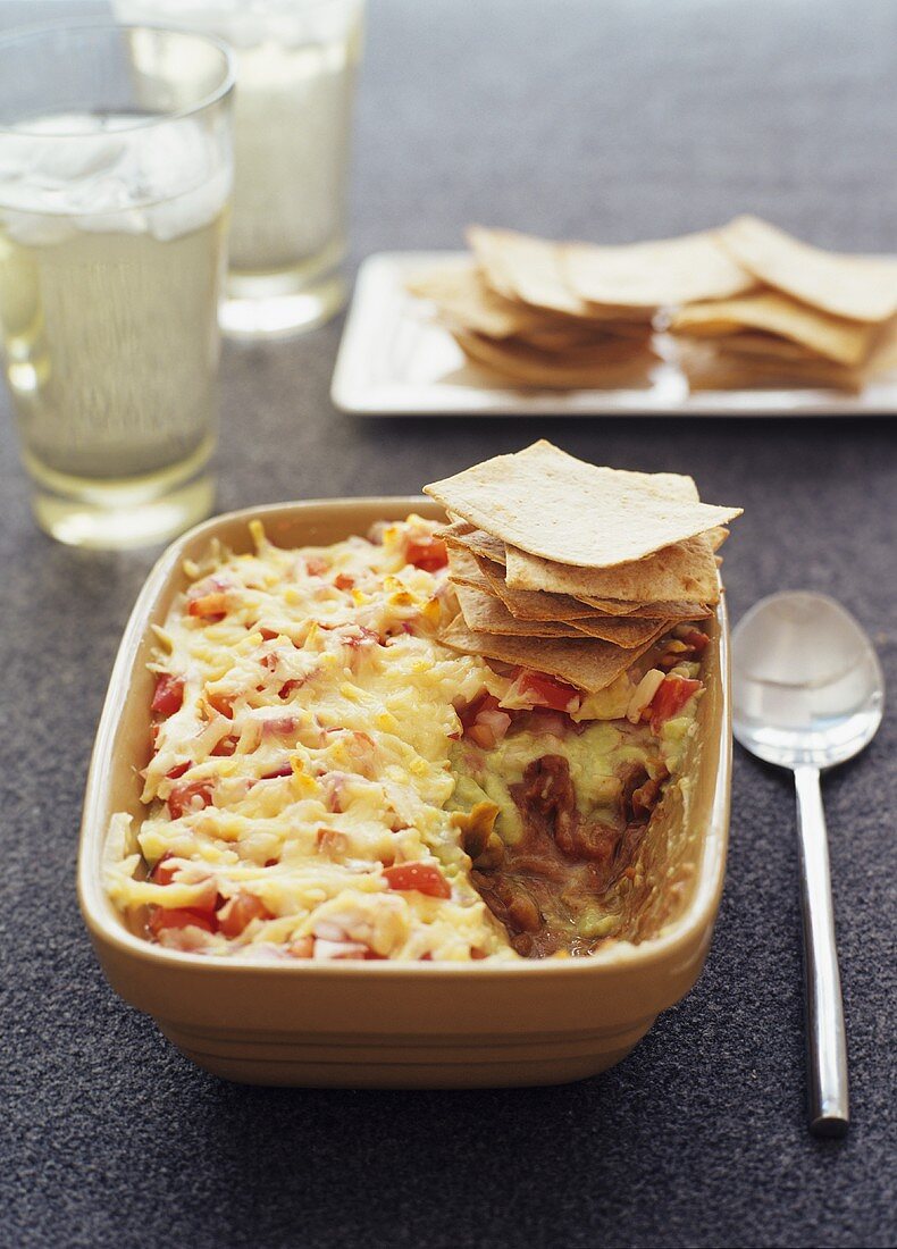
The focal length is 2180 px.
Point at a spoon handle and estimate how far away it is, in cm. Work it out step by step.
Location: (820, 964)
Edges: (807, 766), (832, 1134)
Span in the image = √((832 − 807)² + (1134 − 766)²) = 369 px
True span ≈ 9.8 cm
Distance = focal length × true span / span in the image = 2180 × 9.8 / 369 = 57.9 cm
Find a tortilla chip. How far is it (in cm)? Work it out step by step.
Location: (576, 506)
Edges: (424, 488), (738, 513)
Span in the image = √((738 − 424)² + (513 − 488)²) = 315 px
True span ≈ 8.7 cm
Distance = focal length × true span / span in the image = 2180 × 8.7 / 315 = 60.2 cm
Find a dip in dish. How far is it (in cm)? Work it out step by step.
Location: (384, 770)
Edges: (153, 749), (679, 785)
Span in the image = √((679 − 153)² + (785 − 749)²) = 527 px
True span ≈ 14.0 cm
Distance = focal length × true span / span in the image = 2180 × 14.0 / 527 = 57.9 cm
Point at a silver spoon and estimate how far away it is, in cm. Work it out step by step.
Location: (811, 735)
Edges: (799, 592), (833, 1136)
Span in the image = √((833 − 799)² + (1136 − 592)²) = 545 px
True span ≈ 16.9 cm
Distance = focal length × true span / span in the image = 2180 × 16.9 / 545 = 67.6 cm
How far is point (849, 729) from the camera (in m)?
0.674
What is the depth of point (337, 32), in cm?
84.7
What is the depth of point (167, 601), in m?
0.627
